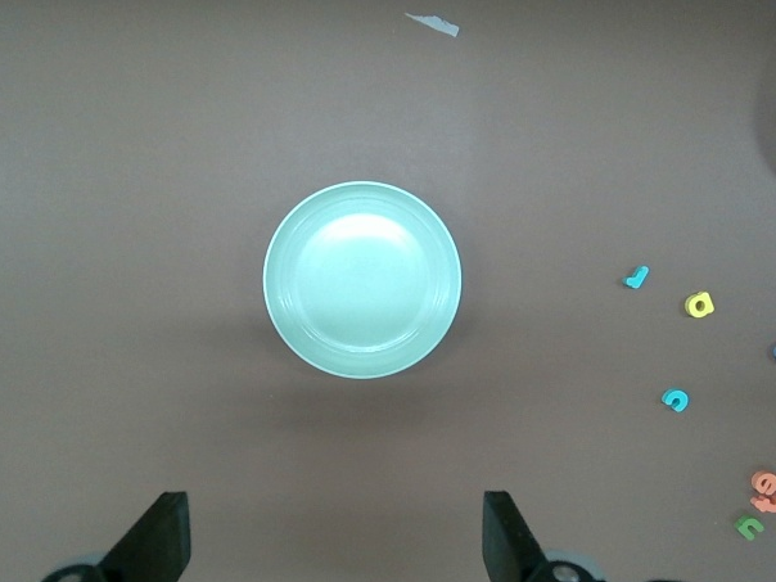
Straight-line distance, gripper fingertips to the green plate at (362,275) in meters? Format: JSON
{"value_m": 0.365}
